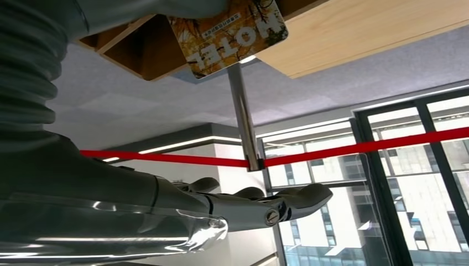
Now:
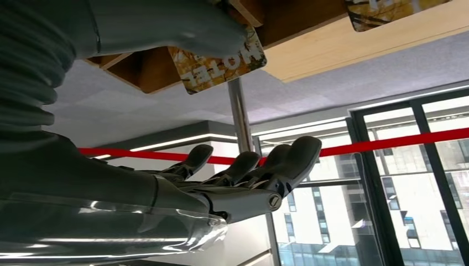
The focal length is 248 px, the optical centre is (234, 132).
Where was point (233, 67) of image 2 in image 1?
[248, 44]
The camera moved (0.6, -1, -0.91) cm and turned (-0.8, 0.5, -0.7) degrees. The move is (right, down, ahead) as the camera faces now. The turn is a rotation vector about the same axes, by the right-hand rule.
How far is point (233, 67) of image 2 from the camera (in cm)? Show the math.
In image 1: (248, 44)
Lens distortion: small
With the camera's turn undone = (248, 44) rotated by (0.8, -0.5, 0.7) degrees = (247, 40)
Disparity in y = 40 - 67 = -27 px
Pixels from centre = 40 - 132 = -92 px
Depth = (focal length * move down - pixels from centre * move ahead) / disparity = (248 * (-1) - (-92) * (-0.91)) / (-27) = (-248 - 83.72) / (-27) = -331.72 / (-27) = 12.3 cm
